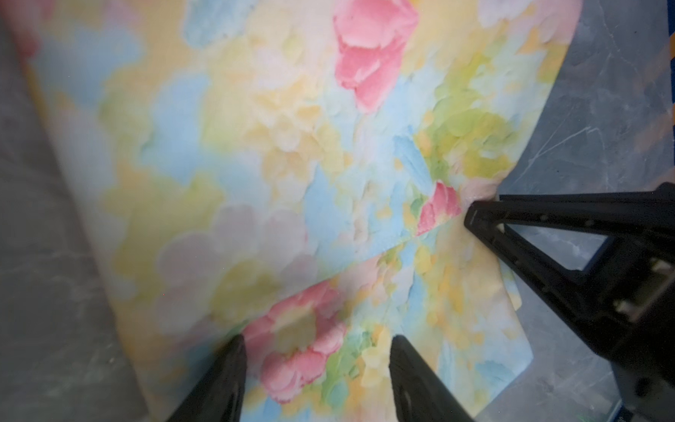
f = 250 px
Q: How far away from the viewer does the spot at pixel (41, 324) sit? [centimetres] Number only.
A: 7.2
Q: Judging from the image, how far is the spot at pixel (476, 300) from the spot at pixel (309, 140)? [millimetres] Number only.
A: 135
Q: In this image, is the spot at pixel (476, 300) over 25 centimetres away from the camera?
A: no
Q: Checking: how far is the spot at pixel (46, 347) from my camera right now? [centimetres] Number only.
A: 7.3
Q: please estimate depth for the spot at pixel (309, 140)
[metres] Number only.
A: 0.083
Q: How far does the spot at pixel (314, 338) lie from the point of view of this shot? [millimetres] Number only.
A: 107
